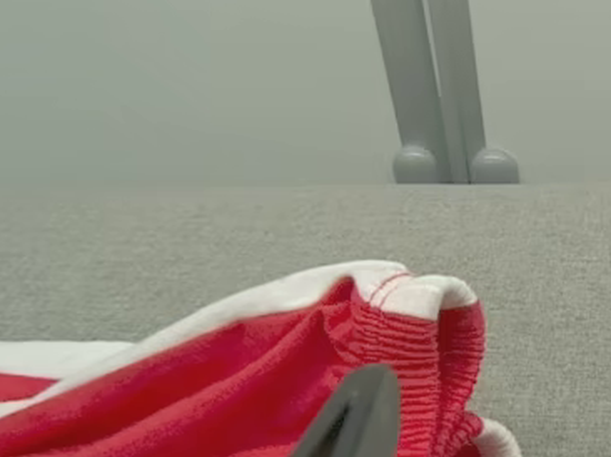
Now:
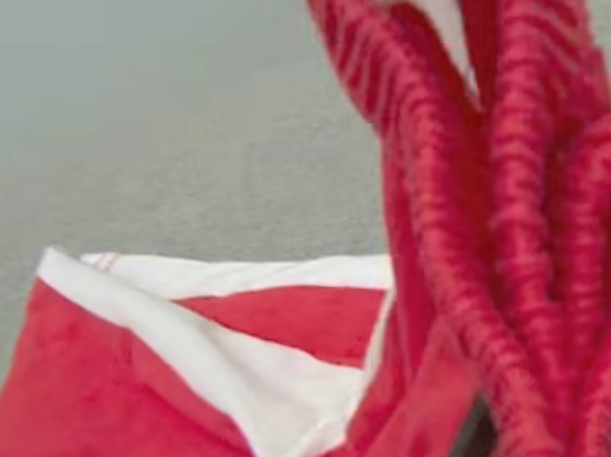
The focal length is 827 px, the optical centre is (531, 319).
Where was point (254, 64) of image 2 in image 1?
[85, 179]
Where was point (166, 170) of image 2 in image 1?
[1, 265]
